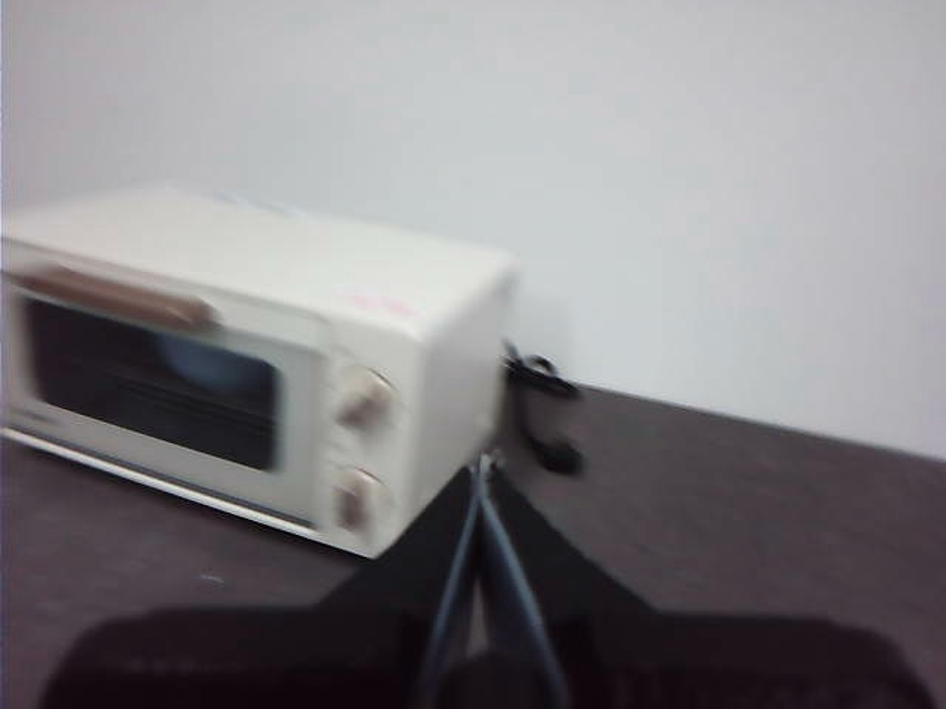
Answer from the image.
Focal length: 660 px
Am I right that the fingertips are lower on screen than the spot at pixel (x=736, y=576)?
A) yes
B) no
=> B) no
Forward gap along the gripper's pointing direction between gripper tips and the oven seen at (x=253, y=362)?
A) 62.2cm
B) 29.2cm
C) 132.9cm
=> B) 29.2cm
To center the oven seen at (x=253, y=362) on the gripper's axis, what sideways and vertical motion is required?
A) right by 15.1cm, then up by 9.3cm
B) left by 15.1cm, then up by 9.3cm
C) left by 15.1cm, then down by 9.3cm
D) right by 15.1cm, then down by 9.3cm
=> C) left by 15.1cm, then down by 9.3cm
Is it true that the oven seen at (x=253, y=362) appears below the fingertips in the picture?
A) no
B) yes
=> A) no
